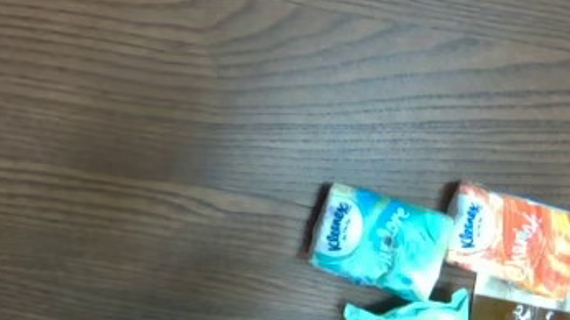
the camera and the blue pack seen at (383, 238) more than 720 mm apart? No
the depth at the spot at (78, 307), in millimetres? About 327 mm.
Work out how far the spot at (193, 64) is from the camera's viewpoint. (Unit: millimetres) Maybe 337 mm.
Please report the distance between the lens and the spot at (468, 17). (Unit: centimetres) It's about 35 cm away.
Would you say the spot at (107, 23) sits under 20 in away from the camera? Yes
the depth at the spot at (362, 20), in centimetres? Close to 35 cm.
